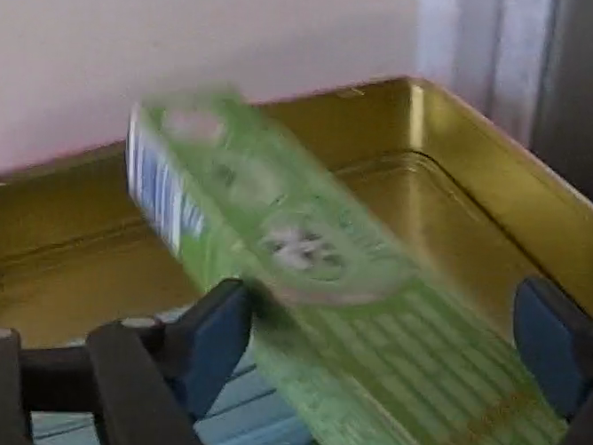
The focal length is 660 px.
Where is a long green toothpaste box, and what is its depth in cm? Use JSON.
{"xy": [403, 383], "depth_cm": 12.6}
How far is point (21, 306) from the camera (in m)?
0.299
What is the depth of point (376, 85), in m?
0.376
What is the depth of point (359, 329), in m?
0.137
